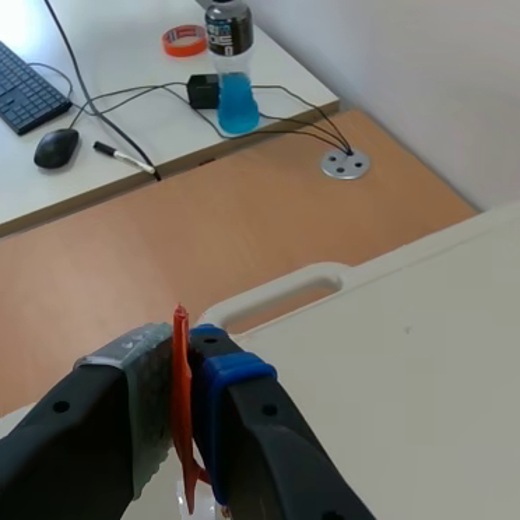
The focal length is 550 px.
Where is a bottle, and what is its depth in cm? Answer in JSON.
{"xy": [234, 27], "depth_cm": 77.6}
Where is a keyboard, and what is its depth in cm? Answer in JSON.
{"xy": [25, 101], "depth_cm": 102.2}
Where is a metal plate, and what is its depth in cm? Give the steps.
Pixel: (343, 167)
Edges: (322, 164), (368, 164)
Size in the image = 368 − 322 = 46 px
Physical size ≈ 7.1 cm
Depth = focal length × physical size ÷ size in the image = 550 × 7.1 ÷ 46 = 84.9 cm
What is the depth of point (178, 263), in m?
0.766
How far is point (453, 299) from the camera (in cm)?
41.2
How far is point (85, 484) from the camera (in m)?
0.090
